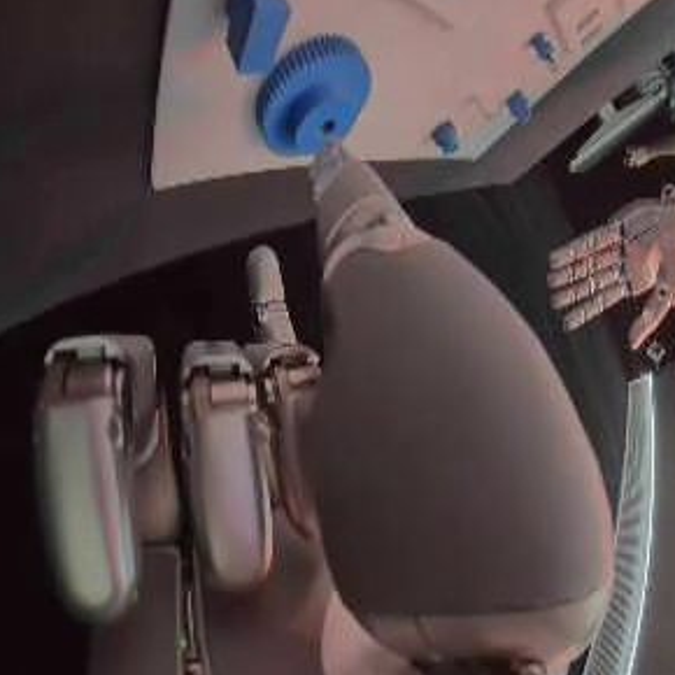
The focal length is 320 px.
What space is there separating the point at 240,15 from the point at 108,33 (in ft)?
0.161

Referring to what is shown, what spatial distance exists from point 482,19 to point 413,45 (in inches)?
2.00

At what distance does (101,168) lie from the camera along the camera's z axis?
115 millimetres

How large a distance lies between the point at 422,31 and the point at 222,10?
103mm

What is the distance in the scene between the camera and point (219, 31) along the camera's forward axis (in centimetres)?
8.9

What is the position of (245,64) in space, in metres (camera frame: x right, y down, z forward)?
(-0.030, -0.068, 0.081)

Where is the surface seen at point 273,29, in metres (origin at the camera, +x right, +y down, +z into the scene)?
(-0.020, -0.073, 0.075)

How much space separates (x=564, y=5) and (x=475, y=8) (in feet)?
0.298

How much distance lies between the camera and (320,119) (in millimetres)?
134

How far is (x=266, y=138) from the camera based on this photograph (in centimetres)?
13.8

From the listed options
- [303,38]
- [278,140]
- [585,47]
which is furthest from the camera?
[585,47]

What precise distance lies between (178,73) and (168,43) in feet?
0.041

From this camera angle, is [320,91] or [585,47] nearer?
[320,91]

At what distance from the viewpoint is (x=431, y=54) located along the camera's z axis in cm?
14.9

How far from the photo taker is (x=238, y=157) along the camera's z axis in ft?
0.517

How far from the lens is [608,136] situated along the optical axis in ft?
3.490

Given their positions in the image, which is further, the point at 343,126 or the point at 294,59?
the point at 343,126

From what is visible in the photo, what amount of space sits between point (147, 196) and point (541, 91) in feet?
1.284

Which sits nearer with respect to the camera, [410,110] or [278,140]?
[278,140]

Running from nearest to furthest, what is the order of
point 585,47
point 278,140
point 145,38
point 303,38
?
point 145,38 → point 303,38 → point 278,140 → point 585,47

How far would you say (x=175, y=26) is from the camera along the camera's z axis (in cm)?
7.9

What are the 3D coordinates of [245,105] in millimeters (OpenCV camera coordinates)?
(-44, -85, 127)

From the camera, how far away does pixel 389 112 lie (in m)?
0.189
